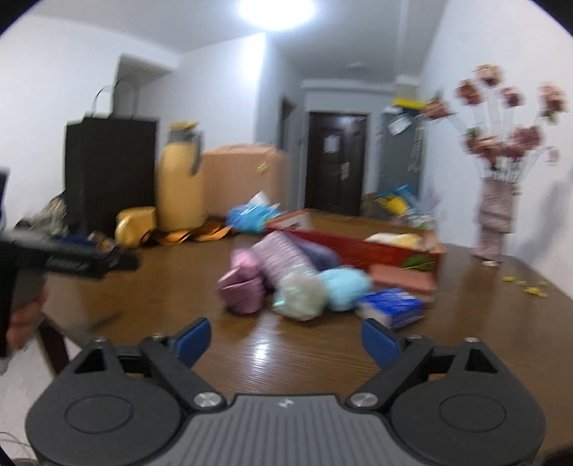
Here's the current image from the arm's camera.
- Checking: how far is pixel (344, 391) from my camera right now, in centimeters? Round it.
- 21 cm
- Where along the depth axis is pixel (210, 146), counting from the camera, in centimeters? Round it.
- 302 cm
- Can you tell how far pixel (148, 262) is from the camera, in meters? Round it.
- 0.47 m
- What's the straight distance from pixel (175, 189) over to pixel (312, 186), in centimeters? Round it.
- 459 cm
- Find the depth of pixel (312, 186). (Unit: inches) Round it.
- 198 in
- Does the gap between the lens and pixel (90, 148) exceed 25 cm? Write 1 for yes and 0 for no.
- 1
